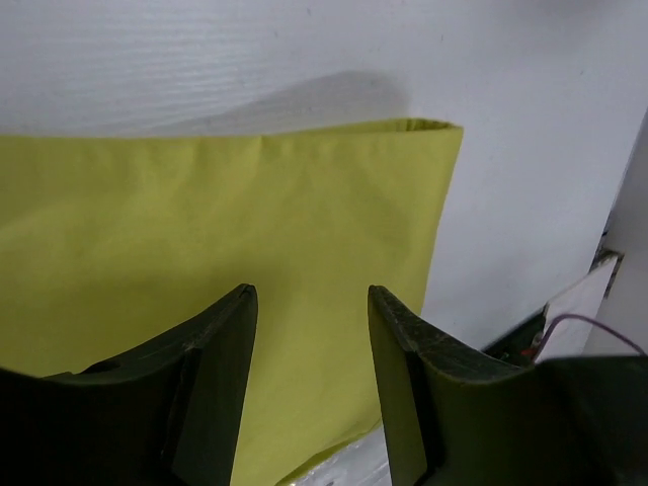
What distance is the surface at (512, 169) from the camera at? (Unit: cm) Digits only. 36.2
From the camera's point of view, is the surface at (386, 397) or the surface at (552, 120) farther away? surface at (552, 120)
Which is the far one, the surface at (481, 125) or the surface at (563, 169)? surface at (563, 169)
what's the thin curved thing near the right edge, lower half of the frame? It looks like a thin purplish cable or cord.
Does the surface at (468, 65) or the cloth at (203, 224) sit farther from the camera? surface at (468, 65)
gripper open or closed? Open
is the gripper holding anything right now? Nothing that I can see
